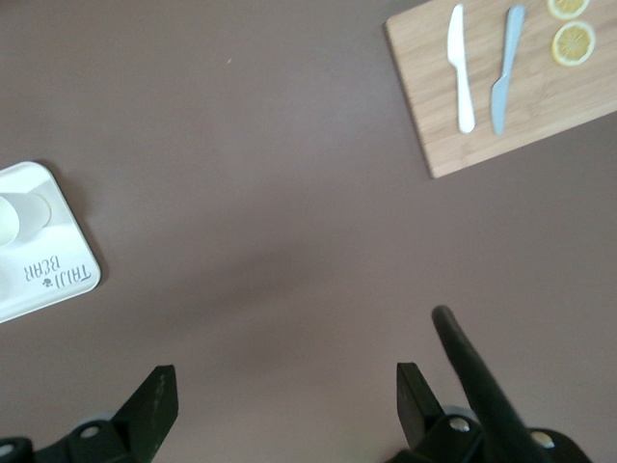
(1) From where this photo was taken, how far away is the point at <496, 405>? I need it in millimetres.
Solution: Around 108 millimetres
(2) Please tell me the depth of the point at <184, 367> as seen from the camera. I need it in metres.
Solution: Around 0.650 metres
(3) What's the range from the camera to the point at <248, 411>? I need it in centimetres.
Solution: Around 67.0 centimetres
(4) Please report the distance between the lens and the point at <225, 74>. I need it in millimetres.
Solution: Around 545 millimetres
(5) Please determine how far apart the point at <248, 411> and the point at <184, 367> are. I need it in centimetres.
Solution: Around 13.9 centimetres
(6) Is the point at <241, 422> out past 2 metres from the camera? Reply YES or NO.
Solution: NO
